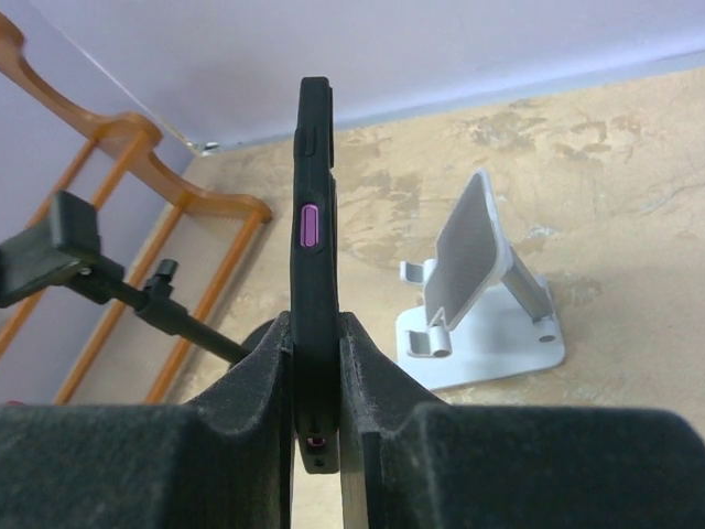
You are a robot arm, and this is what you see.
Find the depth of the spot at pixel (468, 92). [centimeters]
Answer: 47.3 cm
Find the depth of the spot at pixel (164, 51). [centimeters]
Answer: 57.5 cm
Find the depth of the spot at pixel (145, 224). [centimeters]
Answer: 67.9 cm
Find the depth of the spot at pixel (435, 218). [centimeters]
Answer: 41.1 cm
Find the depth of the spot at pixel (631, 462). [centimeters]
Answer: 3.3 cm
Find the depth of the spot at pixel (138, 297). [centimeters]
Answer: 29.3 cm
